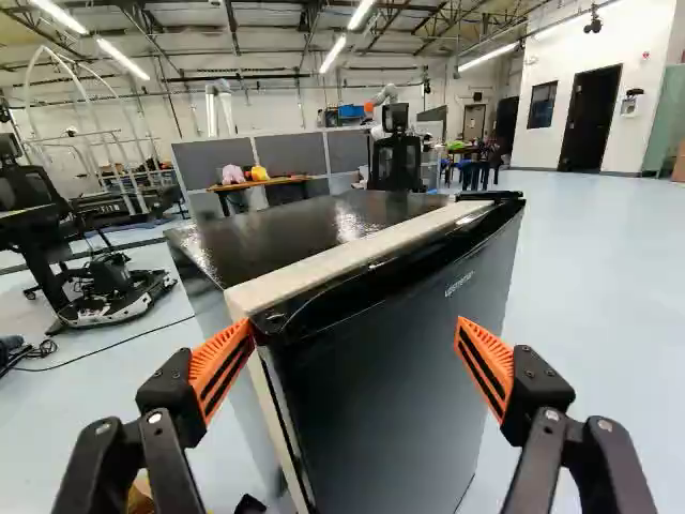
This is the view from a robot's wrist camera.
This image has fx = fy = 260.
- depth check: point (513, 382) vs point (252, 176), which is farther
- Point (252, 176)
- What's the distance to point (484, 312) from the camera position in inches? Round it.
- 16 inches
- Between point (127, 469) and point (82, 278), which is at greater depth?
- Point (82, 278)
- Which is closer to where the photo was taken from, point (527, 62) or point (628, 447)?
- Point (628, 447)
